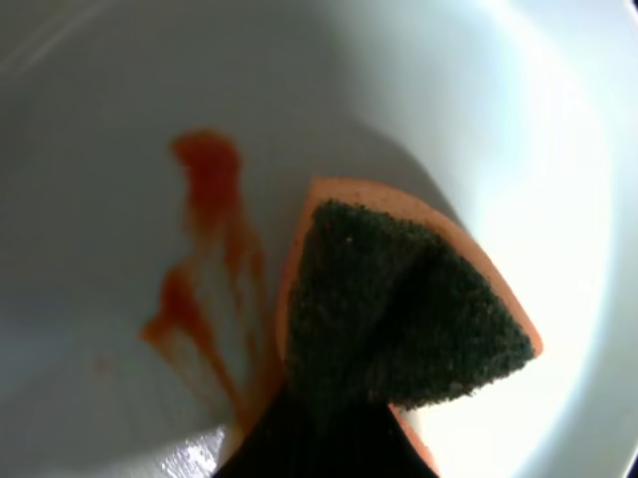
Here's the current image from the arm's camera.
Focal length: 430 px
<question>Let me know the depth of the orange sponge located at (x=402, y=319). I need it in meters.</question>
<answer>Around 0.084 m.</answer>
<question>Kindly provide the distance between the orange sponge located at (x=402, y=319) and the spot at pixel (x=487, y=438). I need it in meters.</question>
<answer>About 0.057 m, straight-line.</answer>
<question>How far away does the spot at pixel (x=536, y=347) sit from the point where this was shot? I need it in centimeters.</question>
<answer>11.9 cm, roughly.</answer>
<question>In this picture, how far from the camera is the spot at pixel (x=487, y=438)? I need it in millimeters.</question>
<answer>115 mm or so.</answer>
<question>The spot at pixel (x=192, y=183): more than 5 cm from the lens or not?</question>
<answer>Yes</answer>
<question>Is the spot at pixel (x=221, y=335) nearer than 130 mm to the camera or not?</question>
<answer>Yes</answer>
